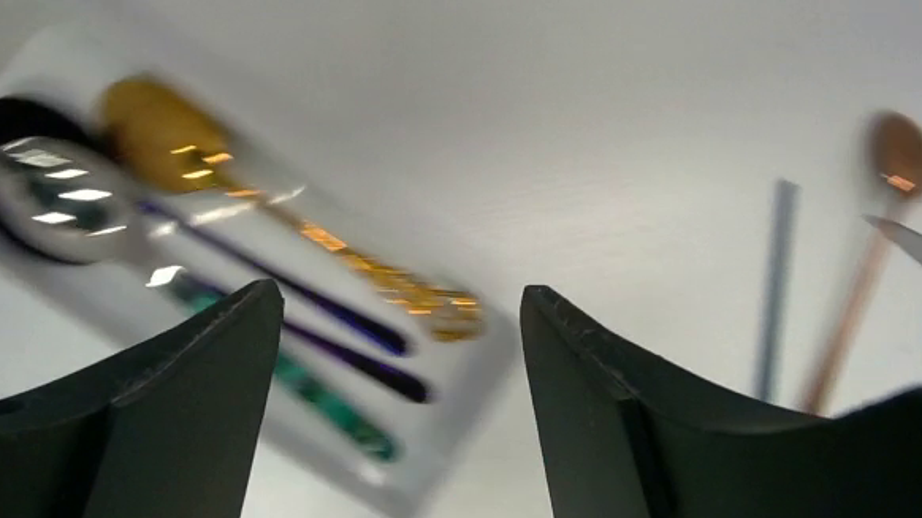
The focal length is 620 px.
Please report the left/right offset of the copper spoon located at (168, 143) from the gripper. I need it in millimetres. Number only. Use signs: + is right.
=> -113
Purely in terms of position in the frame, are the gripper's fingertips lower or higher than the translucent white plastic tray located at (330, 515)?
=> higher
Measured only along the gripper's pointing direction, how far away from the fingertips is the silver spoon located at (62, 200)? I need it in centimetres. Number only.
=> 10.2
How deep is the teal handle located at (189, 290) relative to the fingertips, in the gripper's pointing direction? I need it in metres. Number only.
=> 0.076
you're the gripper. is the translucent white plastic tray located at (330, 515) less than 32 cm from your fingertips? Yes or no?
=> yes
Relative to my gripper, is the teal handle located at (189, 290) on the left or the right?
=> left
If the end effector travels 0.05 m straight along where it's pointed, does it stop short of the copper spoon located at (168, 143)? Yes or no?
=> yes
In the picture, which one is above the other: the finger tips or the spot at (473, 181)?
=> the spot at (473, 181)
